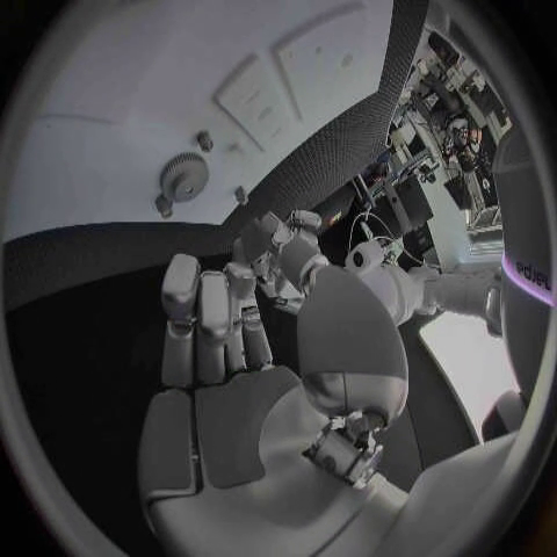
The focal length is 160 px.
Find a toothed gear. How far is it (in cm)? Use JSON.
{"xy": [185, 176], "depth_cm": 14.3}
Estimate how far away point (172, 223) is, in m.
0.223
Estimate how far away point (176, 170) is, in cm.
13.3
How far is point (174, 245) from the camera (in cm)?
28.1
